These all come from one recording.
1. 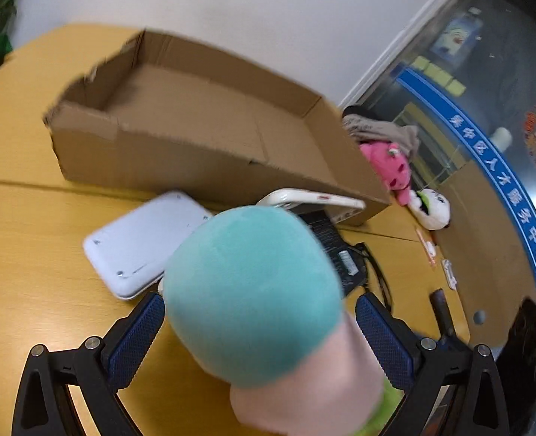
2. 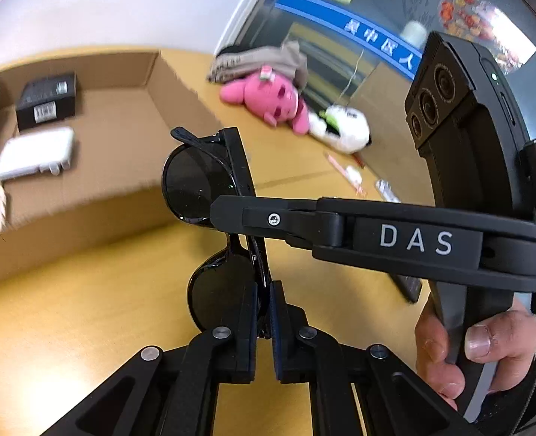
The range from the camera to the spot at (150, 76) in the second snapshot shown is 14.0 in.
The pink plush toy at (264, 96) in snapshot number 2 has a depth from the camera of 18.3 in.
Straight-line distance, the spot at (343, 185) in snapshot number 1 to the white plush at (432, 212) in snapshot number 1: 17.6 in.
